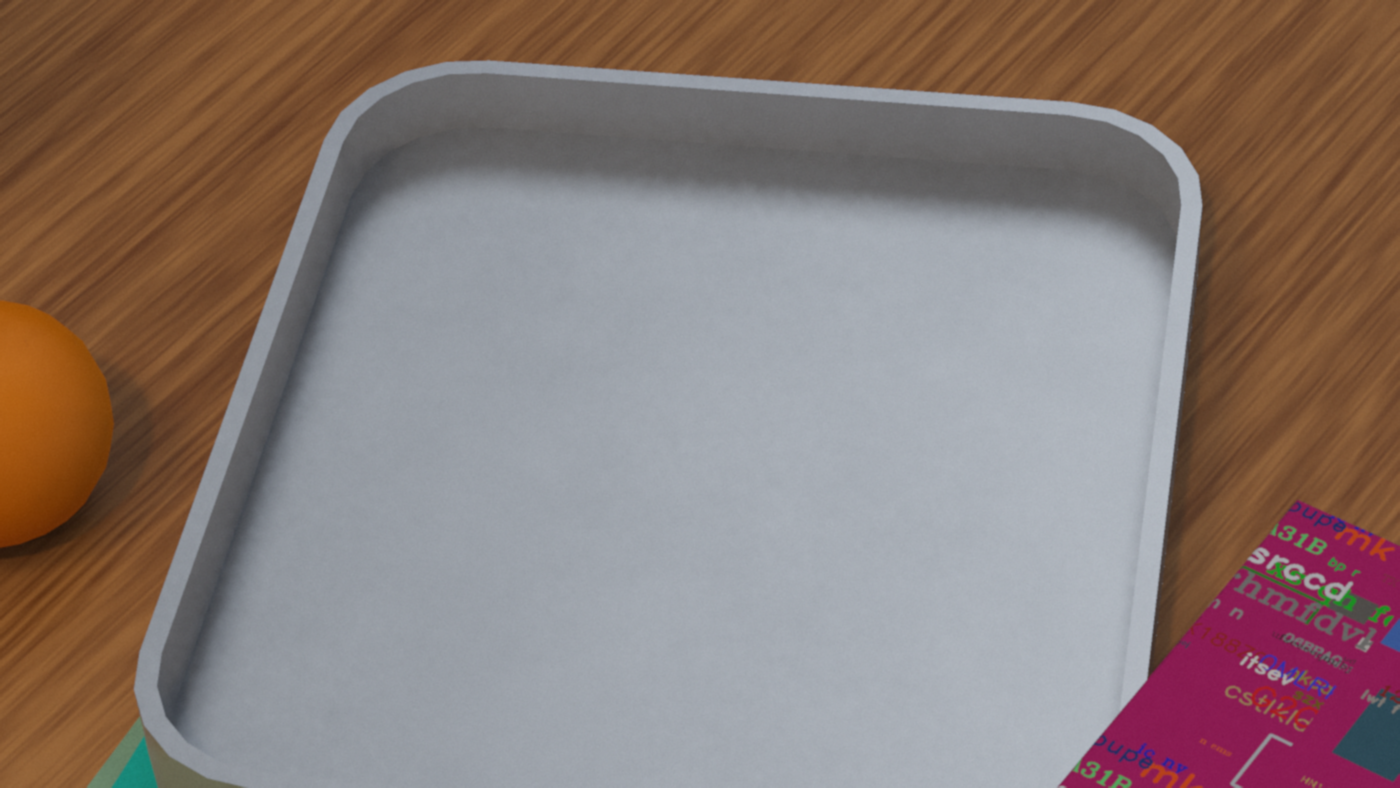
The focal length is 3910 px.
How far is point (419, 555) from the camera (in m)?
0.932
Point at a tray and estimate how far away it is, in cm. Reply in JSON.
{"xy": [689, 444], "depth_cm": 95.4}
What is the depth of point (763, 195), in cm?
101.8
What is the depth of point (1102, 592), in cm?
91.3
